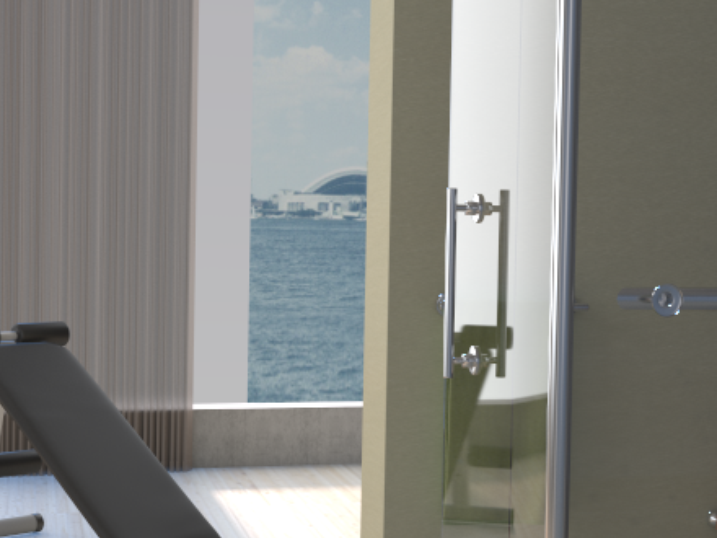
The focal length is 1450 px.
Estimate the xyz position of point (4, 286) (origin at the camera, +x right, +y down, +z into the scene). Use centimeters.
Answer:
(-147, 7, 618)

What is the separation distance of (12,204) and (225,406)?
1279 millimetres

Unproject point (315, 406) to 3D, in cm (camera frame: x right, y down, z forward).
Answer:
(-19, 62, 658)

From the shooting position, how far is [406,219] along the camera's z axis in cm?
274

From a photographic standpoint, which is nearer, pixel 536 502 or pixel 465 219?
pixel 536 502

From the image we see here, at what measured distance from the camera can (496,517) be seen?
216 cm

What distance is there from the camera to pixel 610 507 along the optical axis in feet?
6.38

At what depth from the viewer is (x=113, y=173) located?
246 inches

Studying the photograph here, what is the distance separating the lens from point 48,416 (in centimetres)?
446

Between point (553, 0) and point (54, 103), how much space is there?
14.9 ft

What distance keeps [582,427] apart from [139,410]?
4.58m

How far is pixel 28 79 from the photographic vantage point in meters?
6.18

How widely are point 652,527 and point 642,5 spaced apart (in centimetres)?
71

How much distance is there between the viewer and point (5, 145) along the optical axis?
616cm

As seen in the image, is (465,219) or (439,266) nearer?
(465,219)

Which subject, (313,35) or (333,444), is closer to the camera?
(333,444)

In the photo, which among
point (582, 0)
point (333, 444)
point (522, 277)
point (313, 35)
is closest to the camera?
point (582, 0)

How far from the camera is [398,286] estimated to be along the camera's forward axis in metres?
2.74

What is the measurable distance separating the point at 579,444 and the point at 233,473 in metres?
4.53

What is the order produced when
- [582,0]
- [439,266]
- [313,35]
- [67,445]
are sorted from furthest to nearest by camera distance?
[313,35] → [67,445] → [439,266] → [582,0]

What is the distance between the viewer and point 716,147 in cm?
196

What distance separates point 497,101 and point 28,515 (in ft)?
11.2

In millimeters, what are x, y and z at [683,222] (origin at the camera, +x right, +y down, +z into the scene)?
(445, -64, 1953)
